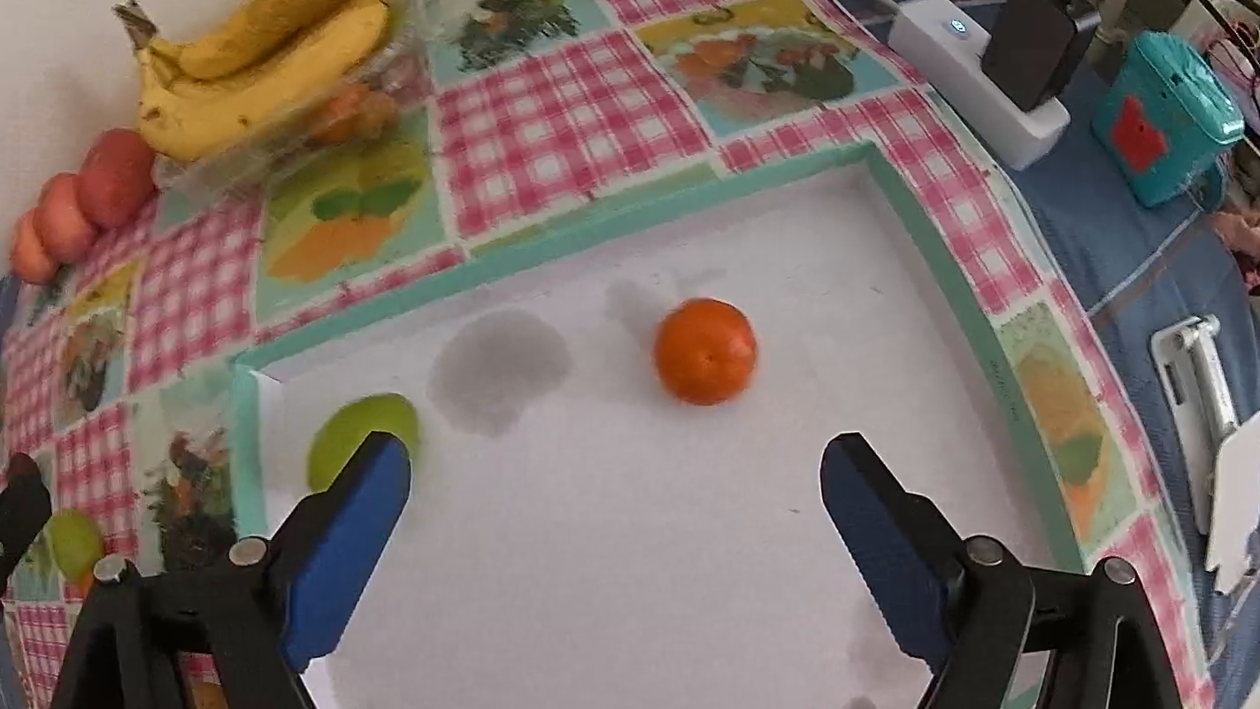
Which would be the incorrect pick if the instruction was 'take the one on the right in this view', the green fruit near (346, 429) or the small orange near (704, 350)?
A: the small orange
B: the green fruit
Answer:
B
Which object has less sideways clearance from the picture's right border, the green fruit near (346, 429) or the small orange near (704, 350)?
A: the small orange
B: the green fruit
Answer:
A
